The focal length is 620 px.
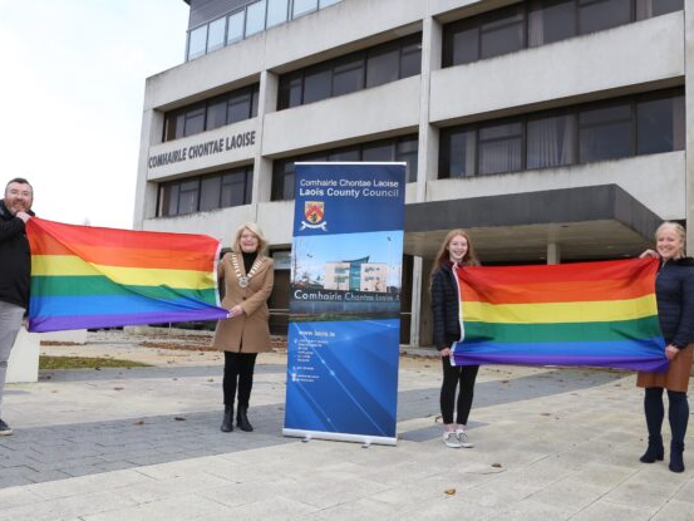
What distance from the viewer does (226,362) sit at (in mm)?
6291

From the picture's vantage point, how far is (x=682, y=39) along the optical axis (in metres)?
18.0

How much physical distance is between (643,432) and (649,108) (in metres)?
15.3

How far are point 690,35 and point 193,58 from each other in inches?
938

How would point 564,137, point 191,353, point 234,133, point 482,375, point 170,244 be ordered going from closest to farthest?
point 170,244 < point 482,375 < point 191,353 < point 564,137 < point 234,133

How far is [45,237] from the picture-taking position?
597 cm

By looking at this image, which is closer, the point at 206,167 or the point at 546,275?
the point at 546,275

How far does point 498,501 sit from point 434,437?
2.21 meters

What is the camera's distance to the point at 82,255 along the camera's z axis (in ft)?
20.2

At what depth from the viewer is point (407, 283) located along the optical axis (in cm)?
2456

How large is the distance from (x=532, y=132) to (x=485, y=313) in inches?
653

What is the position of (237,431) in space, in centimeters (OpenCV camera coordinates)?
(-108, 169, 614)

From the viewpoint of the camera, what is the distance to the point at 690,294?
5071 mm

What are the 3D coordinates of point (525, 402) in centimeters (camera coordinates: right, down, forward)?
(266, 212, 941)

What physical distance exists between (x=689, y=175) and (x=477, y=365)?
1489cm

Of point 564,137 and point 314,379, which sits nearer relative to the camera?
point 314,379

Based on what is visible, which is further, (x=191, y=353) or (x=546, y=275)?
(x=191, y=353)

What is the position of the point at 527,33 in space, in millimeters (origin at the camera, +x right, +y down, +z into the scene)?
(6141, -7729, 21452)

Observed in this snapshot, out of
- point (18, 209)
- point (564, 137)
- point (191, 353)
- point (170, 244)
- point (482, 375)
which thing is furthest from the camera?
point (564, 137)

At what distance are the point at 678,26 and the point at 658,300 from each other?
16.0m

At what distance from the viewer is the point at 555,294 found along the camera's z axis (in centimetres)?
612

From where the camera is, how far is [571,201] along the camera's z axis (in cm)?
1490

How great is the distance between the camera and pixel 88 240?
6.26 metres
